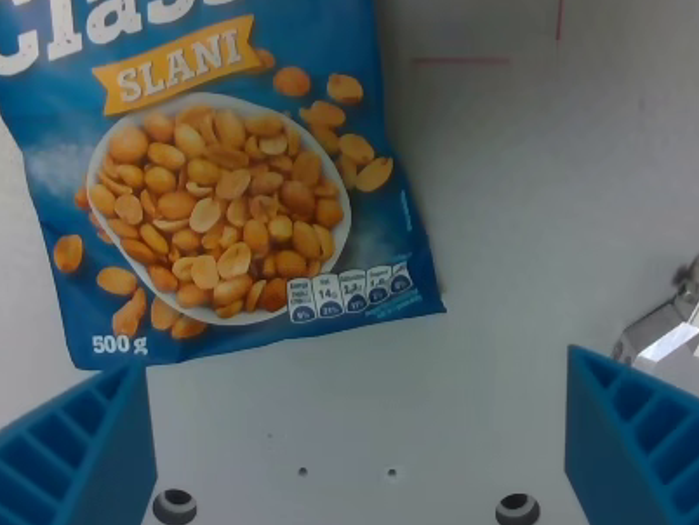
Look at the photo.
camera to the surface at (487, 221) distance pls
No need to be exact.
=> around 39 cm
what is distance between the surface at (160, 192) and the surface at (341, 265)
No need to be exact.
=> around 7 cm
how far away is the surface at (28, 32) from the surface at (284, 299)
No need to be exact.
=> around 12 cm
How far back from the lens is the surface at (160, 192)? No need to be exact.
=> around 35 cm
